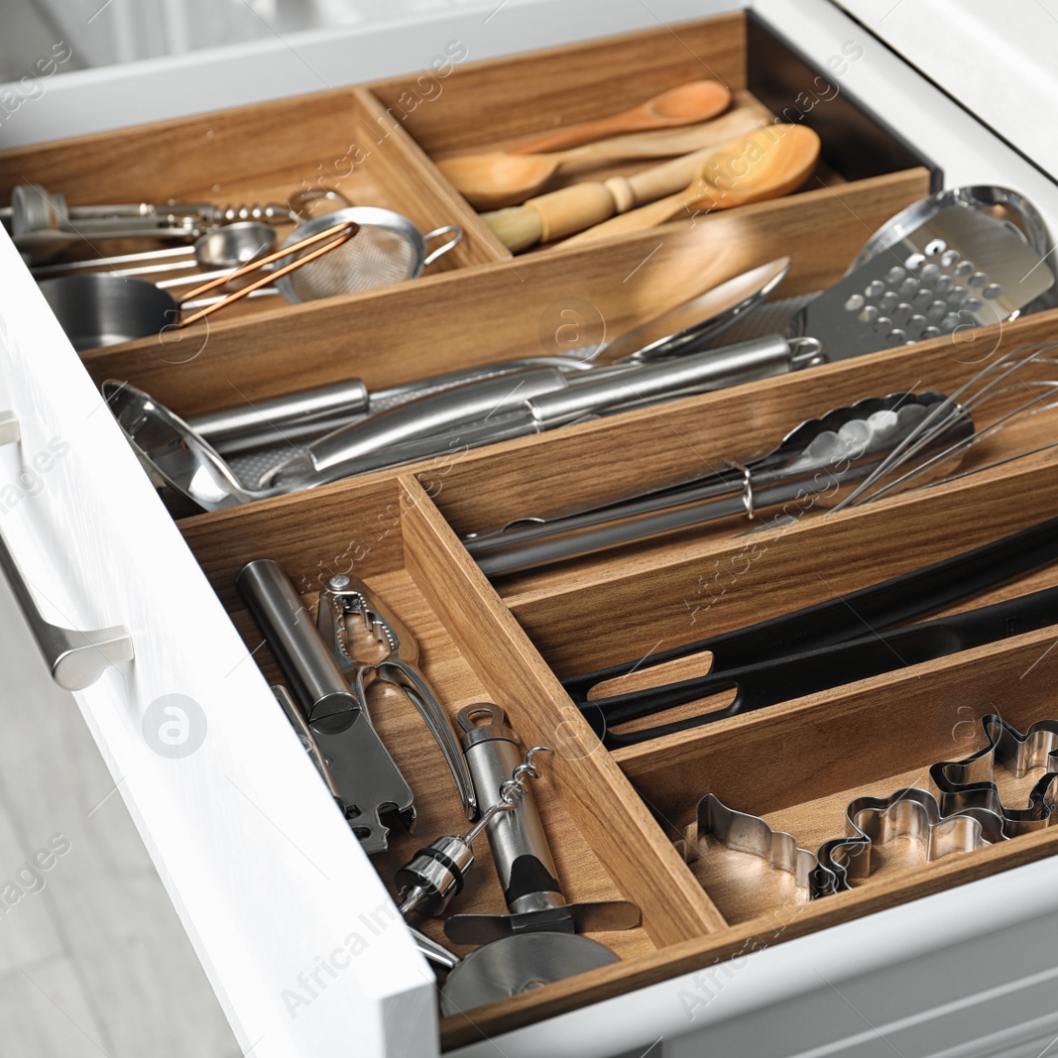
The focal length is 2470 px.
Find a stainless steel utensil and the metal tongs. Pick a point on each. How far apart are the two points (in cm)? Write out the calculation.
Stainless steel utensil: pixel (358, 400), depth ~ 114.4 cm
Metal tongs: pixel (733, 484), depth ~ 105.9 cm
Gap in the image plane ~ 18.0 cm
Depth gap = 114.4 - 105.9 = 8.5 cm
Straight-line distance = sqrt(gap in the image plane**2 + depth gap**2) = sqrt(18.0**2 + 8.5**2) = 19.9 cm
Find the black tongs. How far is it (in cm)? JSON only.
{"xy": [896, 610], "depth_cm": 100.9}
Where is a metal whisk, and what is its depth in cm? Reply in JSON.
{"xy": [995, 392], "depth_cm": 113.5}
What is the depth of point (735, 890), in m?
0.915
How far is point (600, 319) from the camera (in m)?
1.215
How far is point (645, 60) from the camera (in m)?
1.406
